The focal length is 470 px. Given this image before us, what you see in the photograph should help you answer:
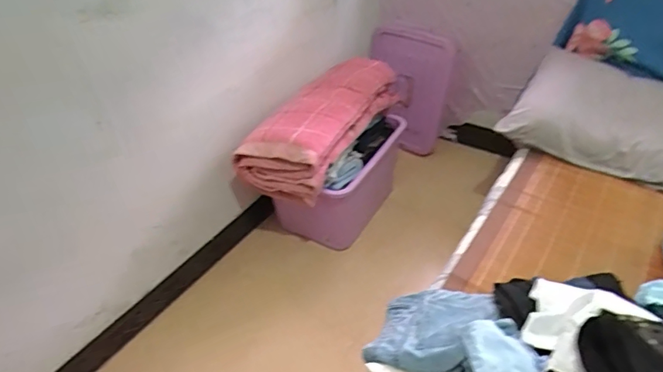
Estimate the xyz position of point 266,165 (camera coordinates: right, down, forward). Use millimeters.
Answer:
(-198, -61, 1412)

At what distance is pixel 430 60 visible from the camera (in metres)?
1.964

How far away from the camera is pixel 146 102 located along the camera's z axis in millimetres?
1309

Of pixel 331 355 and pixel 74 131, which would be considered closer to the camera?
pixel 74 131

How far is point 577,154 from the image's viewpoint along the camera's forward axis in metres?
1.347

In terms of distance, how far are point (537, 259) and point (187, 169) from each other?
103.5 cm

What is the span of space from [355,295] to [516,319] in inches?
31.04

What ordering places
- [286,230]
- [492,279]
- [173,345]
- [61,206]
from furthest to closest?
1. [286,230]
2. [173,345]
3. [61,206]
4. [492,279]

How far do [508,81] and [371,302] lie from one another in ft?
3.548

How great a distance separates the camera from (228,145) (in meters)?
1.639

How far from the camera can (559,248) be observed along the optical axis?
3.653 feet

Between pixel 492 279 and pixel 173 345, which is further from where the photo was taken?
pixel 173 345

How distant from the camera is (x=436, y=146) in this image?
2158 millimetres

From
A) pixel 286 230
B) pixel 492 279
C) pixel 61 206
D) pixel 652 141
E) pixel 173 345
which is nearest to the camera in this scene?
pixel 492 279

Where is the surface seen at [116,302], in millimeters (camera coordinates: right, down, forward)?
(-645, 350, 1400)

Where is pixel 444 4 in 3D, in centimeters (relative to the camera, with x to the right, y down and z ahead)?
(44.2, -70.8, 182.2)

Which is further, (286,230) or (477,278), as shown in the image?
(286,230)

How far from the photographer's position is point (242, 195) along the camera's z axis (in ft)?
5.413

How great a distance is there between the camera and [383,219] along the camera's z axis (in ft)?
6.018

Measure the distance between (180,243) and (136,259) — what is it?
148mm

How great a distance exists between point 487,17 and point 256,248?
1.233 m

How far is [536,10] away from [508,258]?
1045 millimetres

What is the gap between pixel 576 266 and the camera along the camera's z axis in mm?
1068
